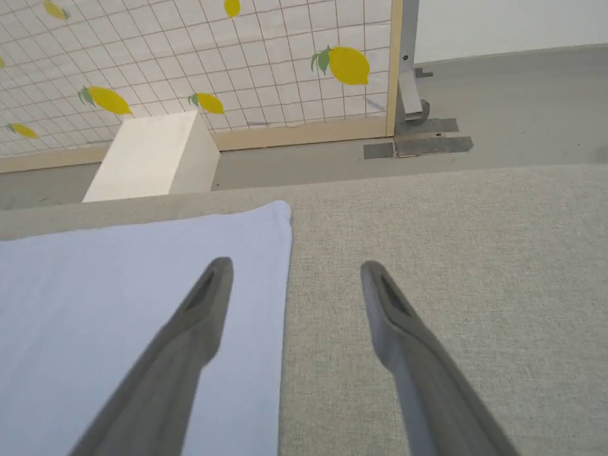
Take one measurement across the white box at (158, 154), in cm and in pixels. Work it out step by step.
True size ≈ 28.9 cm
Edges: (103, 159), (218, 149)
Size in the image = √((218 − 103)² + (159 − 149)²) = 115 px
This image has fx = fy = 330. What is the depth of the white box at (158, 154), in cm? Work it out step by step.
Distance = focal length × true size / size in the image = 330 × 28.9 / 115 = 82.9 cm
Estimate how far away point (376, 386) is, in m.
0.217
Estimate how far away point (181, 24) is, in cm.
64.6
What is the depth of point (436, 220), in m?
0.285
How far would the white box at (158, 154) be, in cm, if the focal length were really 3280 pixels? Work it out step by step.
Distance = focal length × true size / size in the image = 3280 × 28.9 / 115 = 824.3 cm
